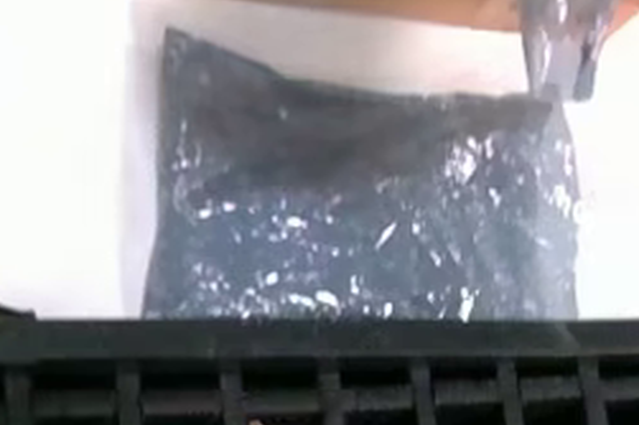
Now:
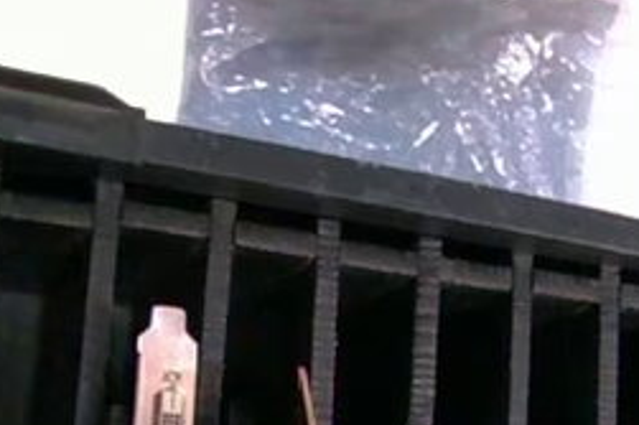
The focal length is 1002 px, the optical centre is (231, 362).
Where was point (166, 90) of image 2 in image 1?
[144, 221]
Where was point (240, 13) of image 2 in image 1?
[205, 146]
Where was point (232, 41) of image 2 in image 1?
[200, 172]
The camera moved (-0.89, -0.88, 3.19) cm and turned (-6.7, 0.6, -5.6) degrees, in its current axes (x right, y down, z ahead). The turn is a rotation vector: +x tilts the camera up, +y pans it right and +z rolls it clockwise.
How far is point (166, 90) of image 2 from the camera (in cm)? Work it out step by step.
In image 1: (144, 221)
Lens distortion: small
Corrected for the turn = (144, 221) rotated by (6.7, -0.6, 5.6) degrees = (152, 90)
Parallax in x = 152 - 166 = -14 px
Pixels from centre = 152 - 231 = -79 px
Depth = (focal length * move right - pixels from centre * move ahead) / parallax = (1002 * (-0.89) - (-79) * 3.19) / (-14) = (-891.78 - (-252.01)) / (-14) = -639.77 / (-14) = 45.7 cm
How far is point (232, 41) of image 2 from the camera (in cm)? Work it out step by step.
In image 1: (200, 172)
Lens distortion: small
Corrected for the turn = (200, 172) rotated by (6.7, -0.6, 5.6) degrees = (214, 45)
Parallax in x = 214 - 232 = -18 px
Pixels from centre = 214 - 231 = -17 px
Depth = (focal length * move right - pixels from centre * move ahead) / parallax = (1002 * (-0.89) - (-17) * 3.19) / (-18) = (-891.78 - (-54.23)) / (-18) = -837.55 / (-18) = 46.5 cm
